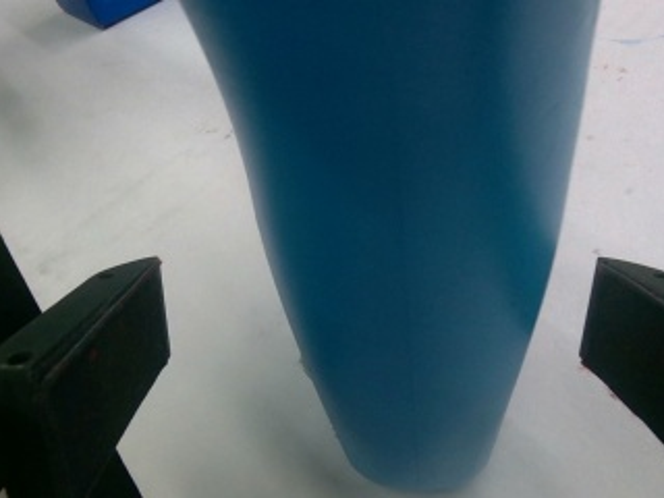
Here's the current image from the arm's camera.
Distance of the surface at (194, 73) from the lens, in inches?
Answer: 15 inches
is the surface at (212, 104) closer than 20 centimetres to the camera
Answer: no
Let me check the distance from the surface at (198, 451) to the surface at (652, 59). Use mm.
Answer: 342 millimetres
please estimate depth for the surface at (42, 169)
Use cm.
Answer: 34 centimetres
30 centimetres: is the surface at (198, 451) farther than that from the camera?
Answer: no
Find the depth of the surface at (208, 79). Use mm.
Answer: 367 millimetres
